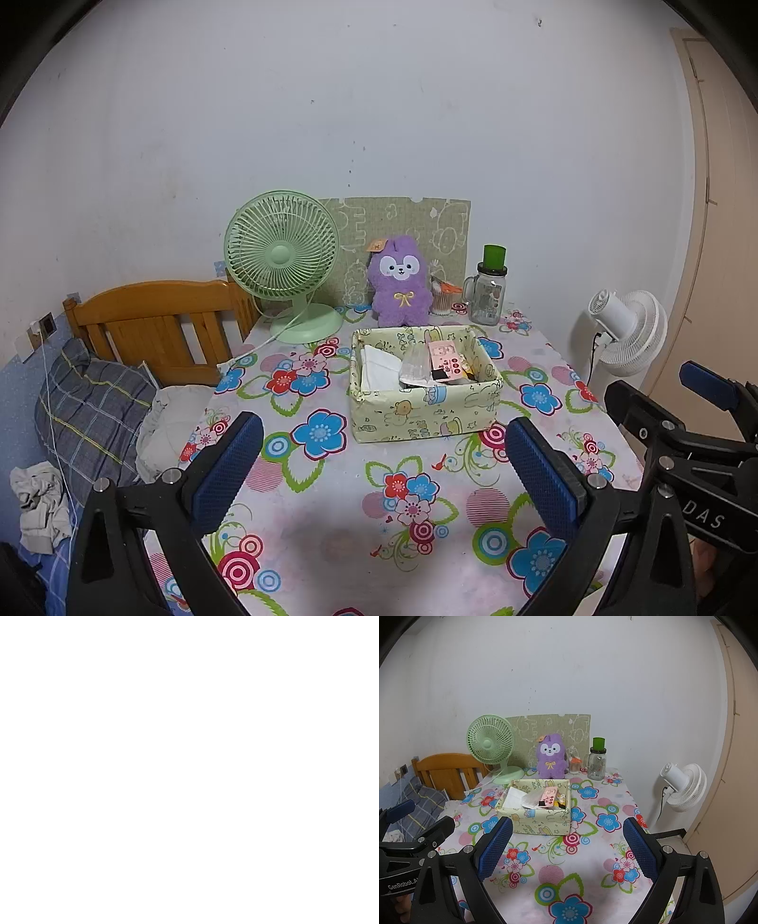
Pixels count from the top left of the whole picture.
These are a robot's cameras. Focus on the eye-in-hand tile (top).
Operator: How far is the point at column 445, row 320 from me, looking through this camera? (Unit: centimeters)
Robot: ~70.3 centimeters
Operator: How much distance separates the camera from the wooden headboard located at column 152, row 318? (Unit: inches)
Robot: ~28.6 inches
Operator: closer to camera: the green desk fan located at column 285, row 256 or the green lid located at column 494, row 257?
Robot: the green desk fan
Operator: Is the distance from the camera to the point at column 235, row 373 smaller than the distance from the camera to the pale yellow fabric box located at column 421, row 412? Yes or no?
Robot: no
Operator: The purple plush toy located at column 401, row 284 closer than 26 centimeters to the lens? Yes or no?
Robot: no
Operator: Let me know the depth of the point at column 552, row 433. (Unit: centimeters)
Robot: ~38.1 centimeters
